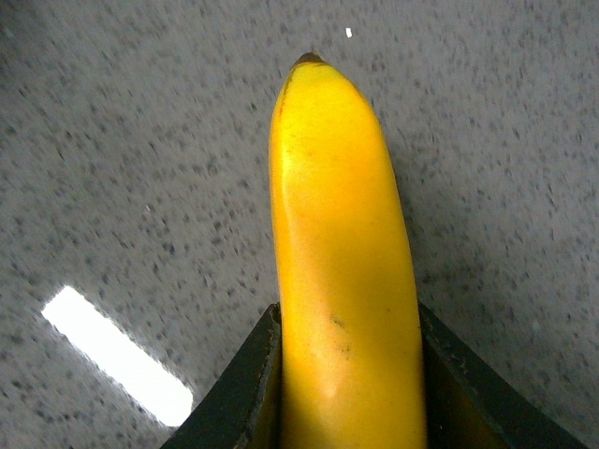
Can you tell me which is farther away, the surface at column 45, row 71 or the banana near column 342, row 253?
The surface at column 45, row 71 is further away.
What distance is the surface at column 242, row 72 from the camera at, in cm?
The depth is 14.0 cm.
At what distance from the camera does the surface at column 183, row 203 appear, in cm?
12.7 cm, roughly.
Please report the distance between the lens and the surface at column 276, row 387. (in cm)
Around 7.7 cm.
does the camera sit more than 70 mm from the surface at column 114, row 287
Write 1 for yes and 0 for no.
1
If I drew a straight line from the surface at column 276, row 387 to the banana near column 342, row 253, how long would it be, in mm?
Looks like 31 mm.
